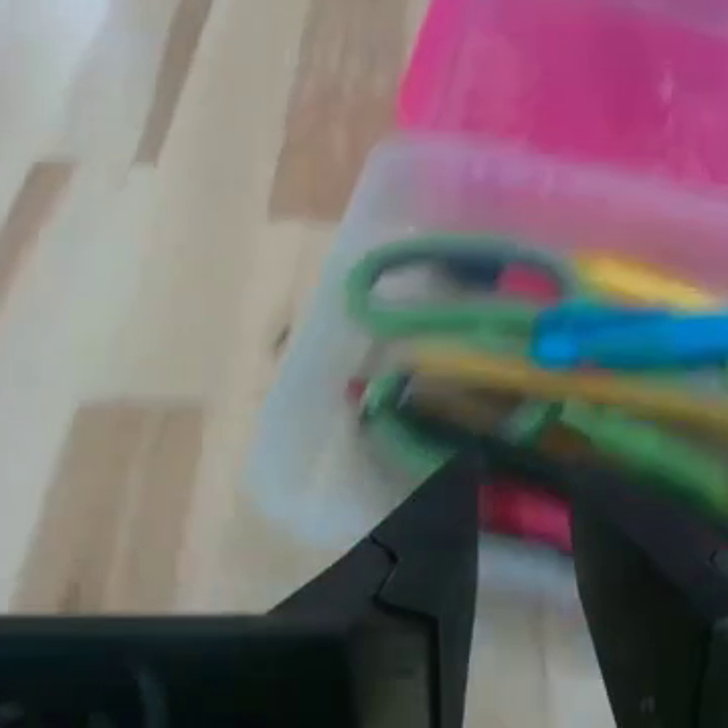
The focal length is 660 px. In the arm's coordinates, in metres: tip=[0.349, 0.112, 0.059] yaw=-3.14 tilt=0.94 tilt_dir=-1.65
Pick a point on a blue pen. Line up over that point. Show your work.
Blue pen: pixel (589, 334)
Going straight down, the gripper lands at: (471, 598)
Offset right in the picture ≈ 0.033 m
Offset up in the picture ≈ 0.073 m
Picture right, in the arm's axes = (cos(yaw), sin(yaw)) = (cos(-3.14), sin(-3.14)) = (-1.000, -0.002)
Picture up, in the arm's axes = (-sin(yaw), cos(yaw)) = (0.002, -1.000)
Move = offset right * picture right + offset up * picture up = 0.033 * (-1.000, -0.002) + 0.073 * (0.002, -1.000) = (-0.033, -0.073) m
Goal = tip + move = (0.349, 0.112) + (-0.033, -0.073) = (0.316, 0.039) m
Distance to move = sqrt((-0.033)^2 + (-0.073)^2) = 0.080 m
Lined up before the move (within 0.02 m)? 0.080 >= 0.02, so no
